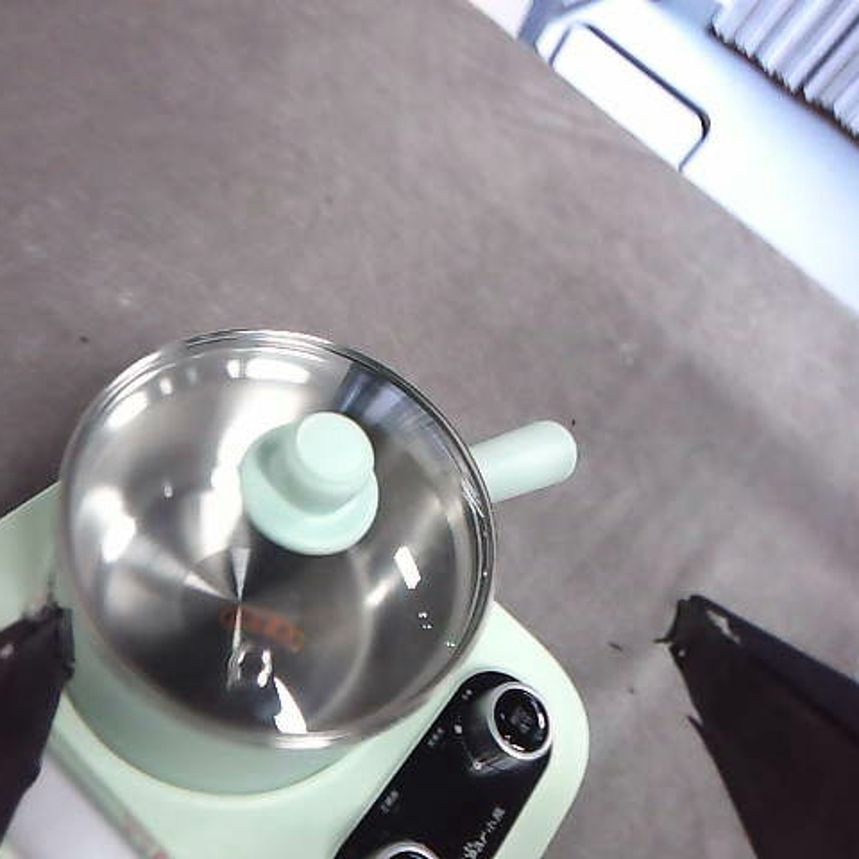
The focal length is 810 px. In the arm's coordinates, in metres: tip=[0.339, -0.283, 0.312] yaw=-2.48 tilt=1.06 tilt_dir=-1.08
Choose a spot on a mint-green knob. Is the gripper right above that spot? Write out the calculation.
Mint-green knob: at (310, 482)
Spot straight below the gripper: below the picture
Gap right in the picture: about 0.007 m
Gap up in the picture: about 0.093 m
Picture right, in the arm's axes = (cos(yaw), sin(yaw)) = (cos(-2.48), sin(-2.48)) = (-0.789, -0.614)
Picture up, in the arm's axes = (-sin(yaw), cos(yaw)) = (0.614, -0.789)
Move = gap right * picture right + gap up * picture up = 0.007 * (-0.789, -0.614) + 0.093 * (0.614, -0.789) = (0.052, -0.078) m
New position = tip + move = (0.339, -0.283) + (0.052, -0.078) = (0.391, -0.361) m
Distance to move = sqrt(0.052^2 + (-0.078)^2) = 0.094 m
Lined up (within 0.02 m)? 0.094 >= 0.02, so no
